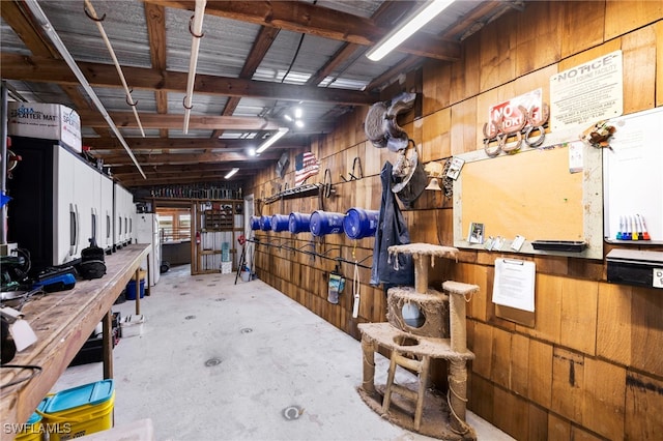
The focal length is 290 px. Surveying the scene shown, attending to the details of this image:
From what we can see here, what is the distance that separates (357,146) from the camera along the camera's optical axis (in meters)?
3.83

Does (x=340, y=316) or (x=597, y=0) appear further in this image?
(x=340, y=316)

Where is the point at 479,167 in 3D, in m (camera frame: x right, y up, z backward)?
(1.17, 0.42, -2.29)

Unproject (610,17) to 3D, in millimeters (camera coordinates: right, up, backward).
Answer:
(1563, 1140, -1619)

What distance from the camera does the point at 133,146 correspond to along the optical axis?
439cm

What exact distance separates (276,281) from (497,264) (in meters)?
5.35

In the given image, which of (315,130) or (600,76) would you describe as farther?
(315,130)

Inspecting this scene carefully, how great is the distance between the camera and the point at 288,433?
2.15 m

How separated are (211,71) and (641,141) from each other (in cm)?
328

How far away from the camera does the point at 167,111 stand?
11.9ft

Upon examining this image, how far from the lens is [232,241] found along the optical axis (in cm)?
944

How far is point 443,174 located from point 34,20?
3149 mm

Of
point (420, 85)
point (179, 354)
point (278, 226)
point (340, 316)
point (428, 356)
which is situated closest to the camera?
point (428, 356)

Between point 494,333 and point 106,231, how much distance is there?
15.5 feet

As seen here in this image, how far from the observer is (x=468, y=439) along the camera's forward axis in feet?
6.68

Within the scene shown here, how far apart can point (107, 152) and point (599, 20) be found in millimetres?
6220

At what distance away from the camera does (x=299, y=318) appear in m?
4.72

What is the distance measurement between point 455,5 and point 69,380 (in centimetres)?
478

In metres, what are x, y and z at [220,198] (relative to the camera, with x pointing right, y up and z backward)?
(-3.58, 0.72, -9.30)

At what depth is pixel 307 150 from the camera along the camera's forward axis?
5234 millimetres

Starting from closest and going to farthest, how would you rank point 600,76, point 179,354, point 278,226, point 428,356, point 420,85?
point 600,76 → point 428,356 → point 420,85 → point 179,354 → point 278,226

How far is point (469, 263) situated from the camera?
2.38 m

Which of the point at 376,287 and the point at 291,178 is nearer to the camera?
the point at 376,287
